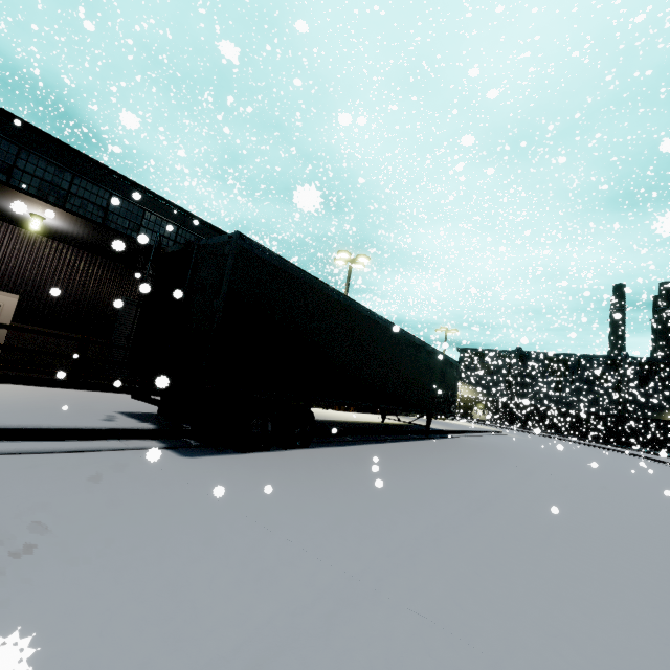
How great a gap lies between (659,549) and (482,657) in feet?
15.0

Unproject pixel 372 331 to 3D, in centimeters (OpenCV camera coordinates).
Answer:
(111, -11, 1004)

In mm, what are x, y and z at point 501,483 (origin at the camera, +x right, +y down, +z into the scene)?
(3730, 3309, 7484)

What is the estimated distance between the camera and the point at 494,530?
4.27m

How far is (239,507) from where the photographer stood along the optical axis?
144 inches

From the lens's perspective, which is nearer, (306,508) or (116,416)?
(306,508)

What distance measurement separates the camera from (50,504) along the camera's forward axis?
118 inches

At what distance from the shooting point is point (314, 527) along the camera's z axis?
11.4 ft

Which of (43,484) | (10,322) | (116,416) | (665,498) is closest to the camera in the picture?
(43,484)

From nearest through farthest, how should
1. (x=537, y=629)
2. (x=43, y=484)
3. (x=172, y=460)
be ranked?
(x=537, y=629) < (x=43, y=484) < (x=172, y=460)

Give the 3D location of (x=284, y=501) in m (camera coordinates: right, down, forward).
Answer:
(-0.61, 2.02, 4.05)

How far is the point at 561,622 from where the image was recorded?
2.50 metres

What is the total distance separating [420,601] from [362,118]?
641 cm

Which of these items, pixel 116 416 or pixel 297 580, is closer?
pixel 297 580

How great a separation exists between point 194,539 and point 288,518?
3.45ft

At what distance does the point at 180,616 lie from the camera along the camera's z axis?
6.34 ft

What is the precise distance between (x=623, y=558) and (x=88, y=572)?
219 inches

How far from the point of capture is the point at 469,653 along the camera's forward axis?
2.02m

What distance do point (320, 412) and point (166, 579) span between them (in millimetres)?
13761

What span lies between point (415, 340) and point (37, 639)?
1205 centimetres

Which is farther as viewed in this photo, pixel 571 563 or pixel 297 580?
pixel 571 563

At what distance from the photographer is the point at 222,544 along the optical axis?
2797 mm

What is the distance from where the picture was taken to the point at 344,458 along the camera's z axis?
7.39 m
